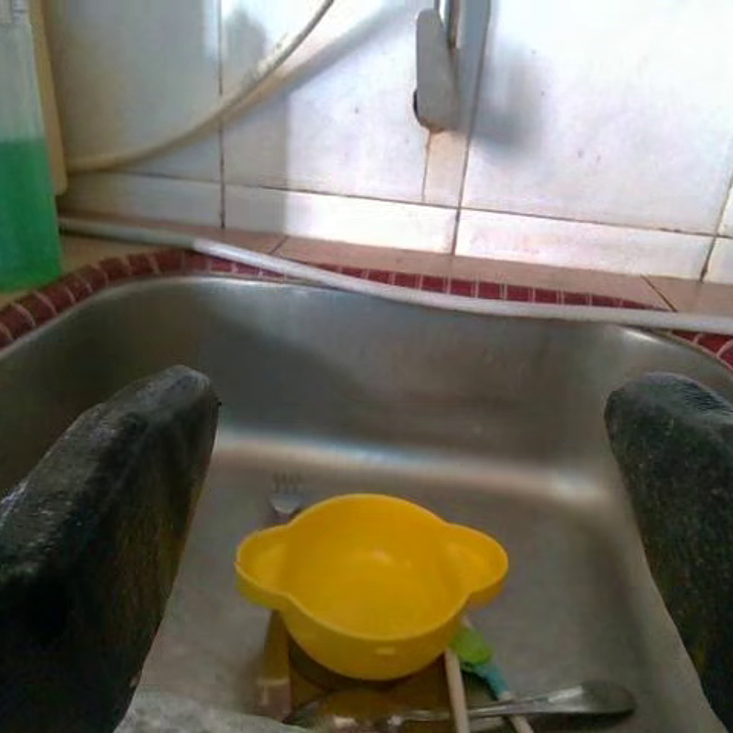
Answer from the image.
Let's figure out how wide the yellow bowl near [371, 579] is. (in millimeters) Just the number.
104

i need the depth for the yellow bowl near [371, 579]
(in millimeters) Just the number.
351

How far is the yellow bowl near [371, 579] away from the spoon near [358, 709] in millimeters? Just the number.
69

